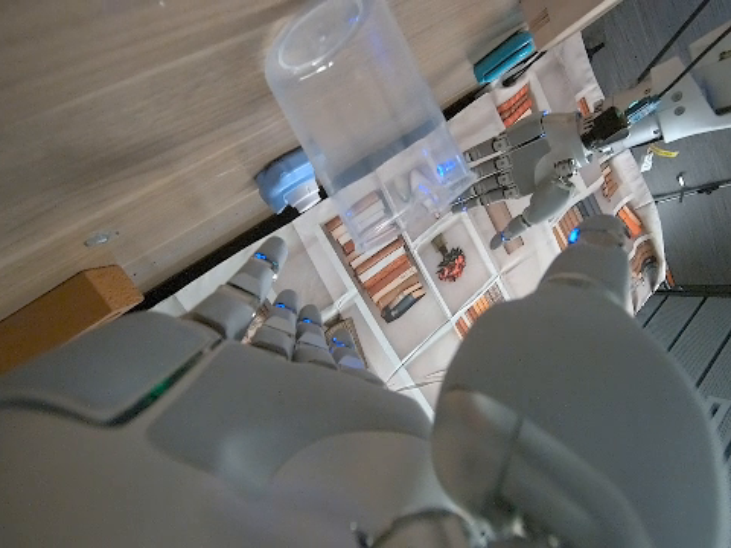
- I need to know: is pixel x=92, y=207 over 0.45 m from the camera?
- No.
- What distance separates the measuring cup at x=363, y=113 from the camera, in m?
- The measuring cup at x=363, y=113 appears at a camera distance of 0.162 m.
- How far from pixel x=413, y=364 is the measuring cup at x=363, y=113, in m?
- The direct distance between the measuring cup at x=363, y=113 and pixel x=413, y=364 works out to 0.698 m.
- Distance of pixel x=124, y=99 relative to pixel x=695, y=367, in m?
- A string stretched from pixel x=695, y=367 to pixel x=124, y=99 would measure 2.258 m.
